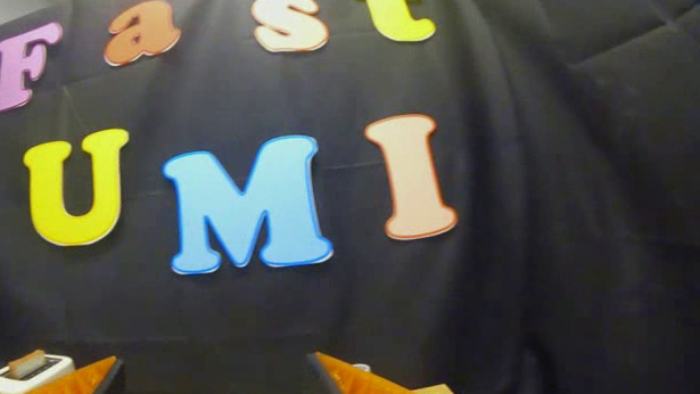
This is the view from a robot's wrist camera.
What depth would a depth sensor at the camera report for the white appliance at (26,376)?
41.4cm

what is distance of point (146,81) to the camera
78.6cm

Distance of point (336,172) from the lens?
81.5cm

Taking depth into account, what's the distance between point (146,81) and the white appliance at (26,376)?
82.8cm

What distance separates point (236,54) from point (136,248)?
59.2cm

